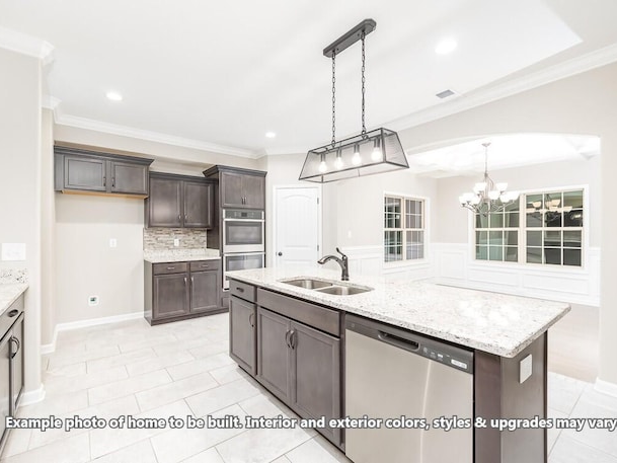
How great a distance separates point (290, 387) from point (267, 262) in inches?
126

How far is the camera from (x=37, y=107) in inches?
94.0

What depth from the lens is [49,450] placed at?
1.91 meters

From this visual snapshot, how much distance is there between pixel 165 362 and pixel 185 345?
423 millimetres

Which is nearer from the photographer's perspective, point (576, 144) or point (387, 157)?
point (387, 157)

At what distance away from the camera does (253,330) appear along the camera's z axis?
8.53 feet

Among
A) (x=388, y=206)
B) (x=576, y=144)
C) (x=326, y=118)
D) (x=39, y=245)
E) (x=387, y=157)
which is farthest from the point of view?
(x=388, y=206)

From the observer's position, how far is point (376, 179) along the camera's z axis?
6241 millimetres

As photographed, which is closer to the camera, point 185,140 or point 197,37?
point 197,37

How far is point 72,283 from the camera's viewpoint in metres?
4.19

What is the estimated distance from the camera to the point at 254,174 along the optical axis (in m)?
5.16

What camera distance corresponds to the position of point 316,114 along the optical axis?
3.92 meters

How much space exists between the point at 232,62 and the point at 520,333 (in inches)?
113

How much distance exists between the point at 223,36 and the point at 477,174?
6433 mm

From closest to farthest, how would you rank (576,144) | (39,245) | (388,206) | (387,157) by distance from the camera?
1. (387,157)
2. (39,245)
3. (576,144)
4. (388,206)

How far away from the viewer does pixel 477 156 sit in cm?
573

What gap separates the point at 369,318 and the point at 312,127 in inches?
133

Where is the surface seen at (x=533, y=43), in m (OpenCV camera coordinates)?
(1.73, -1.44, 2.30)

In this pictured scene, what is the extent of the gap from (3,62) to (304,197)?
3726mm

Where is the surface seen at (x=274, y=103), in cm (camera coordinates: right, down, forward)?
(-40, -150, 357)

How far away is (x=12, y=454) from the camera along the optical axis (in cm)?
187

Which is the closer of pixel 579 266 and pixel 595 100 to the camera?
pixel 595 100

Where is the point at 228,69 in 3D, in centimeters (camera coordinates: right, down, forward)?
(-74, -150, 282)
